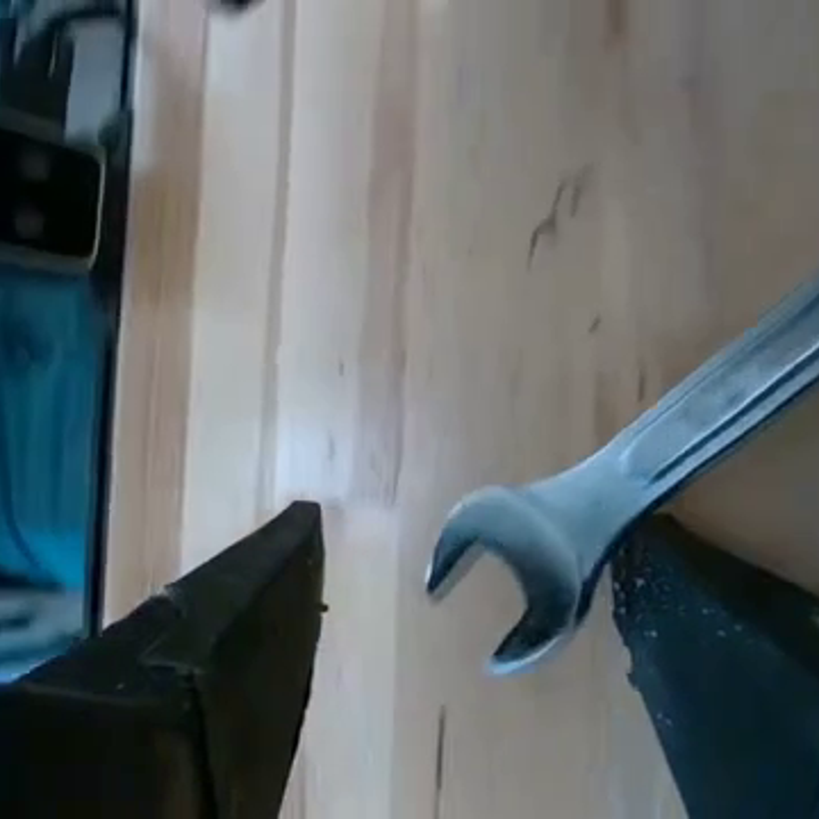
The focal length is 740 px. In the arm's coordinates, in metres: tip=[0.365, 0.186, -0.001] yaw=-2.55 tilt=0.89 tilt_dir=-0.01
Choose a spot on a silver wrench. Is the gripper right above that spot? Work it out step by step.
Silver wrench: at (553, 522)
Spot straight below the gripper: (473, 538)
Offset right in the picture ~ 0.018 m
Offset up in the picture ~ 0.004 m
Picture right, in the arm's axes = (cos(yaw), sin(yaw)) = (cos(-2.55), sin(-2.55)) = (-0.830, -0.558)
Picture up, in the arm's axes = (-sin(yaw), cos(yaw)) = (0.558, -0.830)
Move = offset right * picture right + offset up * picture up = 0.018 * (-0.830, -0.558) + 0.004 * (0.558, -0.830) = (-0.013, -0.013) m
New position = tip + move = (0.365, 0.186) + (-0.013, -0.013) = (0.352, 0.173) m
Length of the move = sqrt((-0.013)**2 + (-0.013)**2) = 0.018 m
Lined up (within 0.02 m)? 0.018 < 0.02, so yes
